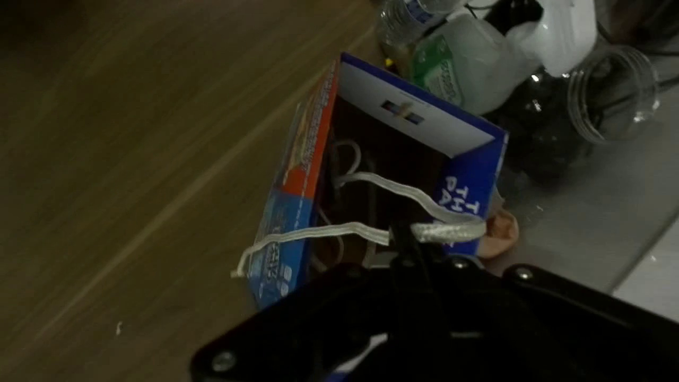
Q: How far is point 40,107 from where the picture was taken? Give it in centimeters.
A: Roughly 44.3 cm.
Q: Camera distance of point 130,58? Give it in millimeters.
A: The camera is 461 mm from point 130,58.
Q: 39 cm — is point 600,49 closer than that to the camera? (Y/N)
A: N
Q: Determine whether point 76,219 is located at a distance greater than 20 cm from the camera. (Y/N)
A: Y
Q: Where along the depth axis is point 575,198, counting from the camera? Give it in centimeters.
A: It's about 52.8 cm away.
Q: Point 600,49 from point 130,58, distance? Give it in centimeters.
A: My estimate is 59.9 cm.
